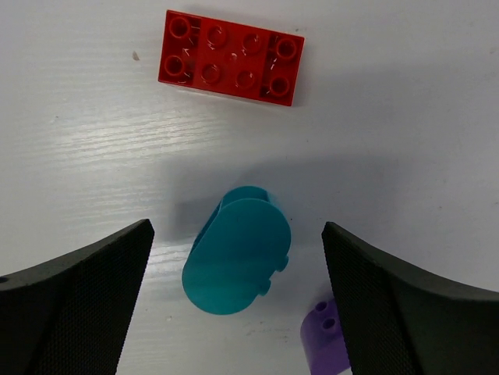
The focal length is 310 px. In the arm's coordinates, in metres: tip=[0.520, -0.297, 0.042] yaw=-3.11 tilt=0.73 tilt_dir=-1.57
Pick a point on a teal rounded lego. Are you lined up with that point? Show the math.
Teal rounded lego: at (242, 246)
Going straight down, the gripper lands at: (236, 225)
Offset right in the picture ~ 0.003 m
Offset up in the picture ~ -0.007 m
Picture right, in the arm's axes = (cos(yaw), sin(yaw)) = (cos(-3.11), sin(-3.11)) = (-1.000, -0.032)
Picture up, in the arm's axes = (-sin(yaw), cos(yaw)) = (0.032, -1.000)
Move = offset right * picture right + offset up * picture up = 0.003 * (-1.000, -0.032) + (-0.007) * (0.032, -1.000) = (-0.003, 0.007) m
Target = tip + move = (0.520, -0.297) + (-0.003, 0.007) = (0.517, -0.290) m
Length of the move = sqrt((-0.003)**2 + 0.007**2) = 0.008 m
Lined up (within 0.02 m)? 0.008 < 0.02, so yes
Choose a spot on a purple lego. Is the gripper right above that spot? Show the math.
Purple lego: at (321, 333)
Going straight down, the gripper lands at: (236, 225)
Offset right in the picture ~ 0.045 m
Offset up in the picture ~ -0.060 m
Picture right, in the arm's axes = (cos(yaw), sin(yaw)) = (cos(-3.11), sin(-3.11)) = (-1.000, -0.032)
Picture up, in the arm's axes = (-sin(yaw), cos(yaw)) = (0.032, -1.000)
Move = offset right * picture right + offset up * picture up = 0.045 * (-1.000, -0.032) + (-0.060) * (0.032, -1.000) = (-0.047, 0.059) m
Target = tip + move = (0.520, -0.297) + (-0.047, 0.059) = (0.473, -0.238) m
Length of the move = sqrt((-0.047)**2 + 0.059**2) = 0.075 m
Lined up (within 0.02 m)? 0.075 >= 0.02, so no
